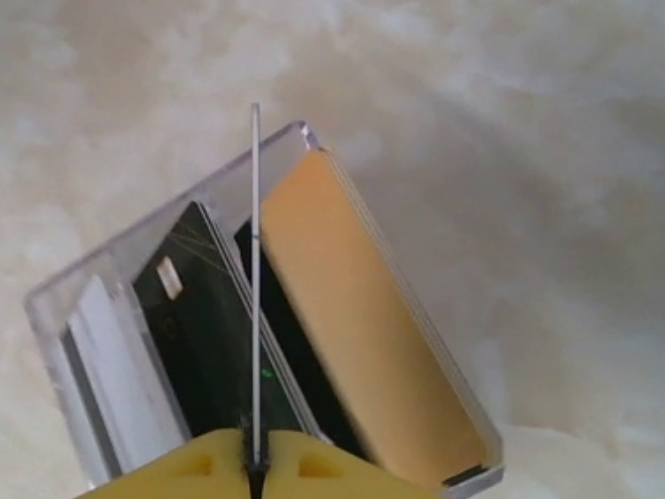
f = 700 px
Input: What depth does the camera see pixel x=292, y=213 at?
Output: 7.4 inches
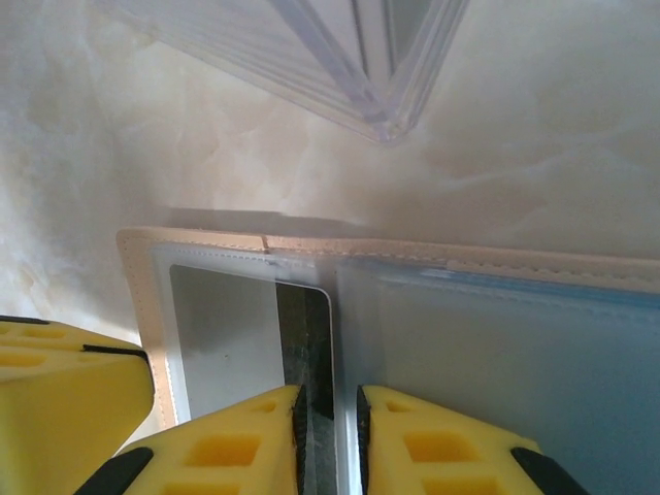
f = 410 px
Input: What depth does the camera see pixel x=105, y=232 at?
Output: 5.6 inches
